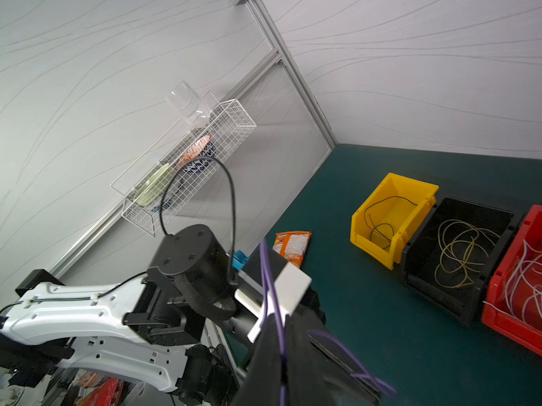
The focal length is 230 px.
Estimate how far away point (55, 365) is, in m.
0.34
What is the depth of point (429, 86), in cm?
55.5
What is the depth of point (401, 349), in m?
0.40
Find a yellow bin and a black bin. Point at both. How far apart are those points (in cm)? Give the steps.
Yellow bin: pixel (386, 222), depth: about 56.2 cm
Black bin: pixel (422, 260), depth: about 45.2 cm
Offset across the image: about 6.2 cm
Depth offset = 56.2 - 45.2 = 11.0 cm
Straight-line distance = sqrt(offset across the image^2 + depth offset^2) = sqrt(6.2^2 + 11.0^2) = 12.6 cm
